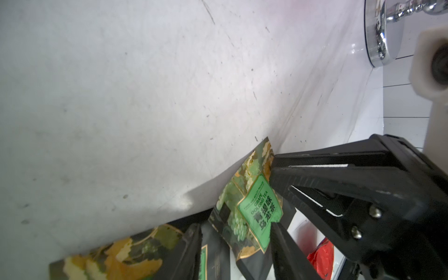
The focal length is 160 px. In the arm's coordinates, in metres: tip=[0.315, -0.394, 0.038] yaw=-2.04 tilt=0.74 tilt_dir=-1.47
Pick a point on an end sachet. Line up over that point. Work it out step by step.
End sachet: pixel (252, 213)
Where the gripper would land: (219, 219)
Offset right in the image ≈ 0.024 m
Offset up in the image ≈ 0.000 m
Image right, in the arm's axes = (cos(yaw), sin(yaw)) = (cos(-2.04), sin(-2.04)) = (-0.452, -0.892)
Image up, in the arm's axes = (-sin(yaw), cos(yaw)) = (0.892, -0.452)
Move = offset right × image right + offset up × image up = 0.024 × (-0.452, -0.892) + 0.000 × (0.892, -0.452) = (-0.011, -0.021) m
New position = tip + move = (0.315, -0.394) + (-0.011, -0.021) = (0.304, -0.415) m
Length of the move = √((-0.011)² + (-0.021)²) = 0.024 m
Lined up already (within 0.02 m)? 0.024 ≥ 0.02, so no
